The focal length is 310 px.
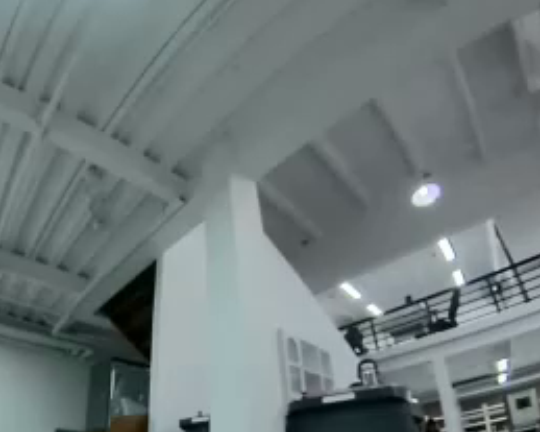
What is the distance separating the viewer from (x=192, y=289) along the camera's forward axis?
7.611ft

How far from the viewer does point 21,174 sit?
1.783 m

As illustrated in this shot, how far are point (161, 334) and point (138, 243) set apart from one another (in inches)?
30.82

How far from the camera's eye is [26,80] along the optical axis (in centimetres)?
154.7

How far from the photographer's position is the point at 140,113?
1.925 metres

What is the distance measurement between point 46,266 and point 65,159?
1.343m

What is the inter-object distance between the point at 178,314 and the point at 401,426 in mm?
1639

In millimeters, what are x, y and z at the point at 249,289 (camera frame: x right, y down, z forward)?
(-89, 331, 1449)

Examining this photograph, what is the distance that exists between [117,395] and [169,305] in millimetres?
1049

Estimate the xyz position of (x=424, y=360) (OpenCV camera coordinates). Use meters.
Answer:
(2.955, 2.403, 5.362)

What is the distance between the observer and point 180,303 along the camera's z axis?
221.1 centimetres

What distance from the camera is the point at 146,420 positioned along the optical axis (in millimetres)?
1642

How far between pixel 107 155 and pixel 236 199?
33.49 inches

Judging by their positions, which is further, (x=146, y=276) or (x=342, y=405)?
(x=146, y=276)

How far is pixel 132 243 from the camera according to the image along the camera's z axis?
2.420 metres

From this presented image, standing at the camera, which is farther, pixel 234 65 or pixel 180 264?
pixel 180 264

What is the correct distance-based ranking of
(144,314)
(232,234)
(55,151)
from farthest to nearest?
(144,314), (55,151), (232,234)

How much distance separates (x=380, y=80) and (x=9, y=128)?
2.182 meters

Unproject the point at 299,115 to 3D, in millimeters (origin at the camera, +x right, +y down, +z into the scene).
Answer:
(171, -566, 1905)

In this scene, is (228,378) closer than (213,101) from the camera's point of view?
Yes

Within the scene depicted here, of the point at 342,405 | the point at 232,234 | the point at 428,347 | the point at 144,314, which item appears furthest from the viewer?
the point at 428,347

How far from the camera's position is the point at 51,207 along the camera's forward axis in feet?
7.386

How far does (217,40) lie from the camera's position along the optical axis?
5.621 ft
